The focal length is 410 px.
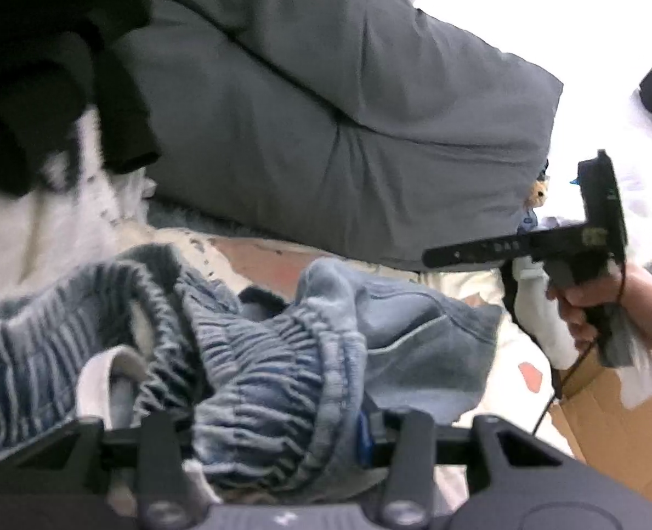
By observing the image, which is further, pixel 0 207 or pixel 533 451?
pixel 0 207

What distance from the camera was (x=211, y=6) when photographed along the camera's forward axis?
358 mm

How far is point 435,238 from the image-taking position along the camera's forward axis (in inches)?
24.67

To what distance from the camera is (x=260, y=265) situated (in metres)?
0.47

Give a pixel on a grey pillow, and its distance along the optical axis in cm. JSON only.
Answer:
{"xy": [317, 92], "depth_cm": 44.7}

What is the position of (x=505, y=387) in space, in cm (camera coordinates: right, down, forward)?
(26.5, 17.2, 53.0)

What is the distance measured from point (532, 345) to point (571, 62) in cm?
56.1

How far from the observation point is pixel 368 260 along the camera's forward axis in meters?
0.62

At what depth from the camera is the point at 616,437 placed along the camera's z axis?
0.61 meters

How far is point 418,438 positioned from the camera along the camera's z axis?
0.268 ft

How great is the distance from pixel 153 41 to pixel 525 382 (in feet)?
2.27

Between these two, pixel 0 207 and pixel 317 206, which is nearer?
pixel 0 207

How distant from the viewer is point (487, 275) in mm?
703

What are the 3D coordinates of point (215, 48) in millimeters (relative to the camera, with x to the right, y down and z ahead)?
(-113, -236, 382)

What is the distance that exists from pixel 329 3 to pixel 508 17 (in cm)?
37.1

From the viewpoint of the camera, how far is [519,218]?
28.05 inches

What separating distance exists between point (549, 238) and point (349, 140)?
0.992 feet

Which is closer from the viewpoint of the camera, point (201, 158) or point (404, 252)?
point (201, 158)
